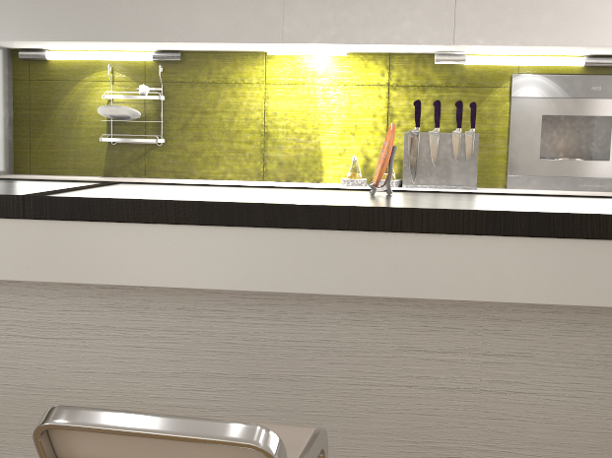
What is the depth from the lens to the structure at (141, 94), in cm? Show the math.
Edge pixels: (110, 64), (110, 144)
Physical size across the line of sight ≈ 33.7 cm
Apparent size = 144 - 64 = 80 px
Focal length ≈ 870 px
Distance from the camera = focal length * physical size / apparent size = 870 * 33.7 / 80 = 366.5 cm
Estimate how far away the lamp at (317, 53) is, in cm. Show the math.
Edge pixels: (266, 53), (347, 53)
Physical size across the line of sight ≈ 33.6 cm
Apparent size = 347 - 266 = 81 px
Distance from the camera = focal length * physical size / apparent size = 870 * 33.6 / 81 = 360.9 cm
